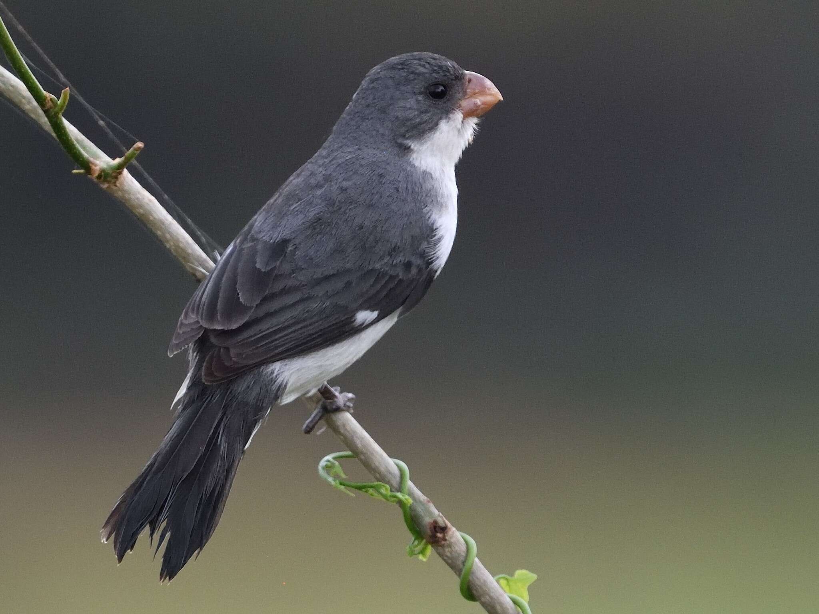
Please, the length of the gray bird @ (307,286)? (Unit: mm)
105 mm

